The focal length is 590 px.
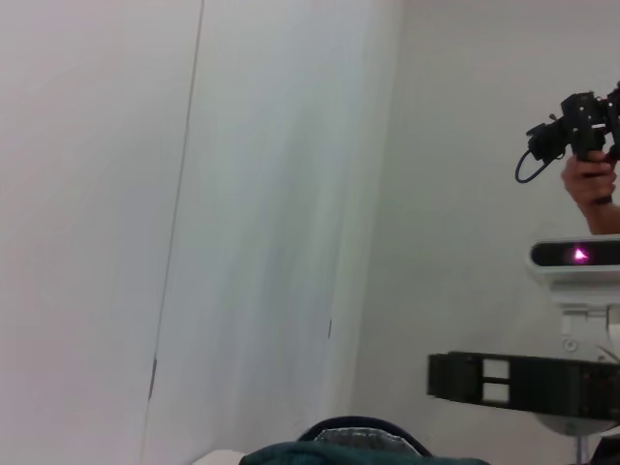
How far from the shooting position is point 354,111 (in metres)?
1.24

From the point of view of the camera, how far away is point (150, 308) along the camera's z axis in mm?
604

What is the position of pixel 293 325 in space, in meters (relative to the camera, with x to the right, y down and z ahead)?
(-0.019, 0.161, 1.044)

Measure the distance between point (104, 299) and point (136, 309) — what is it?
5.3 centimetres

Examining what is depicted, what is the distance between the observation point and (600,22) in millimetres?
1504

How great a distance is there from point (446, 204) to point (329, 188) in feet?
1.72

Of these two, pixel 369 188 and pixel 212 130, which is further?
pixel 369 188

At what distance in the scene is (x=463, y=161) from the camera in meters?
1.55

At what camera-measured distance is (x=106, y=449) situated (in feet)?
1.85

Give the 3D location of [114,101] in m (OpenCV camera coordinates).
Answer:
(-0.162, -0.115, 0.509)

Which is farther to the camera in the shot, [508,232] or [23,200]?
[508,232]

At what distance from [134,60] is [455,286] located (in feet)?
3.89

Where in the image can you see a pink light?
(580, 254)

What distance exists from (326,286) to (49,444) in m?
0.77

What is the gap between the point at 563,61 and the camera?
1.52 metres

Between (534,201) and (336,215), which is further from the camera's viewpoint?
(534,201)

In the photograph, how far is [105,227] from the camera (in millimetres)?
518

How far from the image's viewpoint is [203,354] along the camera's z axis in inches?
28.74
